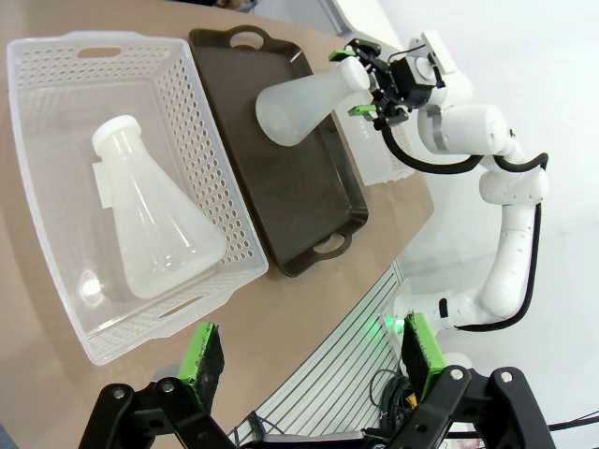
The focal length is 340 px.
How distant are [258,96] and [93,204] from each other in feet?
1.016

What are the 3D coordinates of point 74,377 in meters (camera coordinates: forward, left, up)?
(0.247, 0.211, -0.139)

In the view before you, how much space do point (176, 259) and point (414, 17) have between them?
1594mm

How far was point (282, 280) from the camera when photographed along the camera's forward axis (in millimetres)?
483

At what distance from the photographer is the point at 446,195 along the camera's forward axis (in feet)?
5.016

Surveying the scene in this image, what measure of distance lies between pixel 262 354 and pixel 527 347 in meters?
1.607

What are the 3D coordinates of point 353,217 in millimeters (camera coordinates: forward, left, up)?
(651, -104, 23)

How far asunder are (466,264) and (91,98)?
1.692 meters

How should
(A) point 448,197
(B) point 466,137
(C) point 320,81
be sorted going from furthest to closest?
(A) point 448,197 → (B) point 466,137 → (C) point 320,81

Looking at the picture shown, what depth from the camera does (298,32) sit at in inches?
26.56

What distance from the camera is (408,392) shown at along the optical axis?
0.935 meters

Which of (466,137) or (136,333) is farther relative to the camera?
(466,137)

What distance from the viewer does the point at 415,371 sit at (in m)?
0.121

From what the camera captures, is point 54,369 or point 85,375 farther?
point 85,375

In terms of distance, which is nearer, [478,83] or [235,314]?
[235,314]

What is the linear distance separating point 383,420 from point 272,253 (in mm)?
724

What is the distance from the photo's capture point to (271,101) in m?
0.480

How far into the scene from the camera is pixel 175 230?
0.289 meters

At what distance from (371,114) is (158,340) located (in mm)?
410

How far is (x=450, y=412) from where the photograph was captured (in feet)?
0.258

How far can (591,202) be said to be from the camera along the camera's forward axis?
1057 mm

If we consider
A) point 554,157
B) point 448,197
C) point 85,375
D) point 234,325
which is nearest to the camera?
point 85,375

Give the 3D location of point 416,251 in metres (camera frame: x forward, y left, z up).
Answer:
(1.727, -0.618, -0.117)
